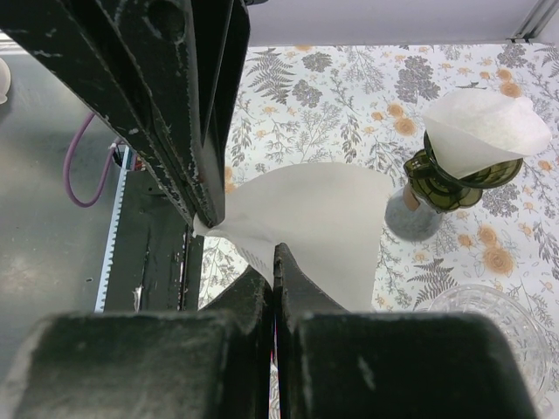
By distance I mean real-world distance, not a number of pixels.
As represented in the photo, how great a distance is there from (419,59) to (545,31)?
0.296 m

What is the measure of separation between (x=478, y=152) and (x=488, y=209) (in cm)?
27.8

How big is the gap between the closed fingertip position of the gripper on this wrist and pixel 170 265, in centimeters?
42.8

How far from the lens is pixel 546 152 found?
611mm

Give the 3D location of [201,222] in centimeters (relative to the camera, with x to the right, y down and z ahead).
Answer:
(-3.0, 0.4, 13.3)

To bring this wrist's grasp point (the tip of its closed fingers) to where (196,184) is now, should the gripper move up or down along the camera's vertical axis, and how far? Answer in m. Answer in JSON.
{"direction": "up", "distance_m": 0.026}

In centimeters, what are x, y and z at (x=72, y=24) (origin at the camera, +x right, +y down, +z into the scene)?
(-4.3, -3.9, 7.1)

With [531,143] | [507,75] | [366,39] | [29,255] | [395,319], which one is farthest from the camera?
[366,39]

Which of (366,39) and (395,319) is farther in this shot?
(366,39)

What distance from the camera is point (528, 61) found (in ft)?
2.299

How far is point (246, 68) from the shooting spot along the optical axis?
2.322 feet

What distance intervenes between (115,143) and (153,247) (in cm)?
22.2

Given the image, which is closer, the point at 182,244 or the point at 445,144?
the point at 445,144

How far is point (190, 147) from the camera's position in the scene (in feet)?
0.337

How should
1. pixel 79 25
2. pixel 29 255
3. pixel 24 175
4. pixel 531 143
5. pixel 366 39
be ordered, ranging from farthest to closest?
pixel 366 39 → pixel 24 175 → pixel 29 255 → pixel 531 143 → pixel 79 25

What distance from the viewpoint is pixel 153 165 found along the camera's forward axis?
0.107 metres

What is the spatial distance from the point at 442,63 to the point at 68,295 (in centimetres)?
81.5

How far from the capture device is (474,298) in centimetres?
31.2

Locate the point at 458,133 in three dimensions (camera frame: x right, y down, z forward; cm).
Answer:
(17.9, -7.7, 33.5)

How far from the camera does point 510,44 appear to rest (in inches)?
28.49

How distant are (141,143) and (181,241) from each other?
1.555 feet

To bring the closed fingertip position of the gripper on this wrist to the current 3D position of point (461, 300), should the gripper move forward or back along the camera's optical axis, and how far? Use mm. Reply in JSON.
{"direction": "forward", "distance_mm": 163}

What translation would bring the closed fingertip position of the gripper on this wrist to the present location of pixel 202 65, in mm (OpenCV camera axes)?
(-22, -64, -40)

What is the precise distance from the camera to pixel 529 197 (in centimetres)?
57.6

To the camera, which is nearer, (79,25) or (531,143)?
(79,25)

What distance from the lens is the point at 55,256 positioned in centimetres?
54.6

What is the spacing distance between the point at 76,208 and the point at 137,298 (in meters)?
0.201
